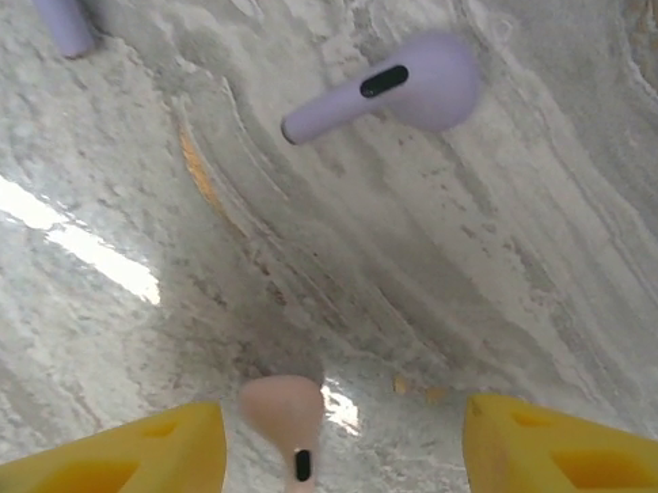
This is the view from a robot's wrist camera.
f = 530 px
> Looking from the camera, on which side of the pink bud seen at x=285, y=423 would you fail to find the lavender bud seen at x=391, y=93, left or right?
left
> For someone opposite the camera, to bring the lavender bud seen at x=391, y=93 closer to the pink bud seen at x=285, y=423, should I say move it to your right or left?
right
